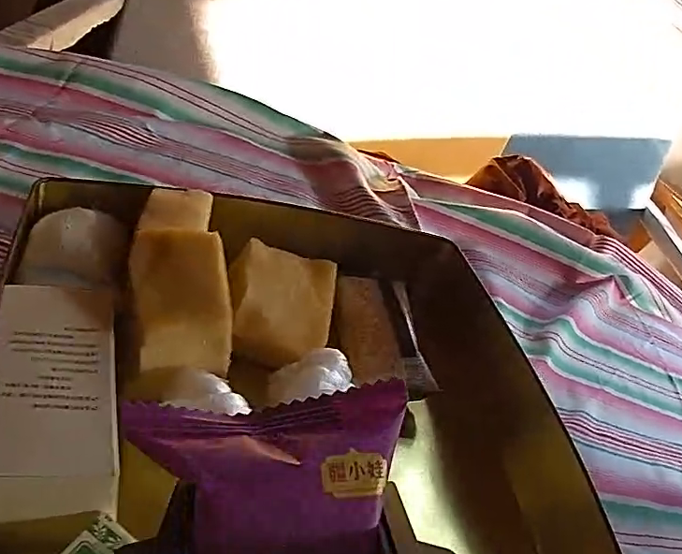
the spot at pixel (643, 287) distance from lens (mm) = 616
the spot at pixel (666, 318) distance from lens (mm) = 687
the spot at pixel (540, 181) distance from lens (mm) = 827
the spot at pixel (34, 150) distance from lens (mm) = 392
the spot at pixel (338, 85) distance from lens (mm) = 1012
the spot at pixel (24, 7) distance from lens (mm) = 1094
